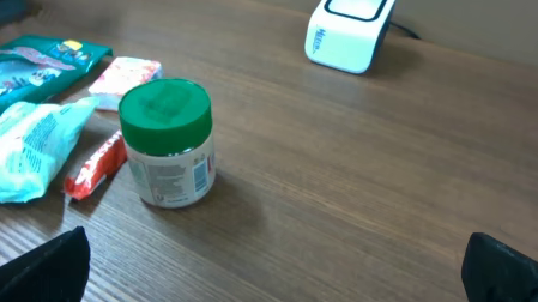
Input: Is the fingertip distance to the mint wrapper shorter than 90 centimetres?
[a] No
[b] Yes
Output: b
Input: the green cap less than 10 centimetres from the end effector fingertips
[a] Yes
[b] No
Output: b
